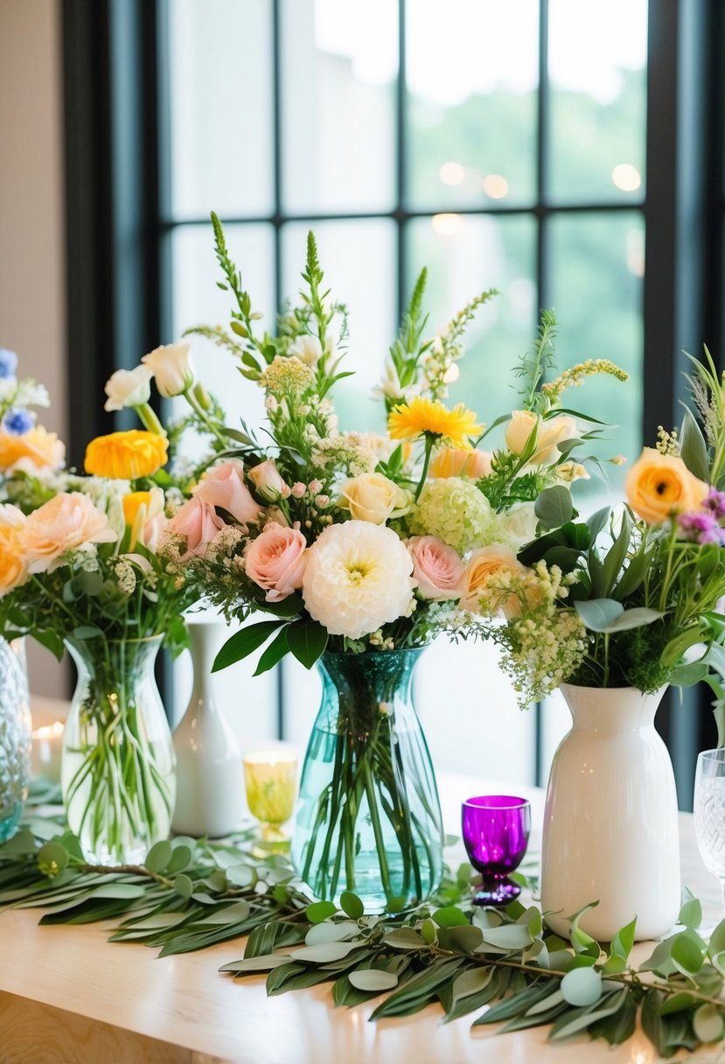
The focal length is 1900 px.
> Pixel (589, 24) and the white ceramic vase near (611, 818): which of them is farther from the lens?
pixel (589, 24)
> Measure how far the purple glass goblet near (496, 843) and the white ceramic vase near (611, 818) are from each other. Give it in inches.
roughly 5.4 inches
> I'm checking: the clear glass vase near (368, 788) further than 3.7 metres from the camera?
no
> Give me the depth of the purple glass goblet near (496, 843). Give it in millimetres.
roughly 1536 millimetres
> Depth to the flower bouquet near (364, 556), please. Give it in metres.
roughly 1.396 metres
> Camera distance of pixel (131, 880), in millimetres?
roughly 1592 millimetres
